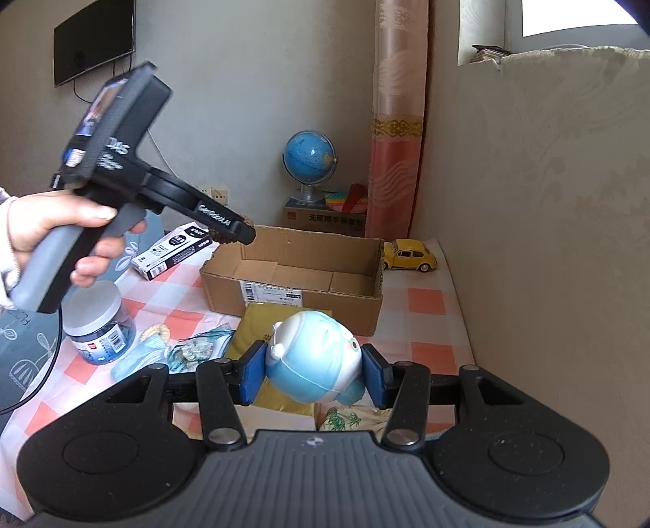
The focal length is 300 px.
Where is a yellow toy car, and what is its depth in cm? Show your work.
Pixel: (407, 254)
Endpoints: (409, 268), (412, 239)
Span in pixels = √((412 - 409)² + (268 - 239)²) = 29 px
Real span ≈ 5.0 cm
Distance from the camera = focal length · real span / span in pixels = 300 · 5.0 / 29 = 51.7 cm
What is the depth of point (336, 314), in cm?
35.8
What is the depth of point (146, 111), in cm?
16.0
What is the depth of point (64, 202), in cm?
14.0
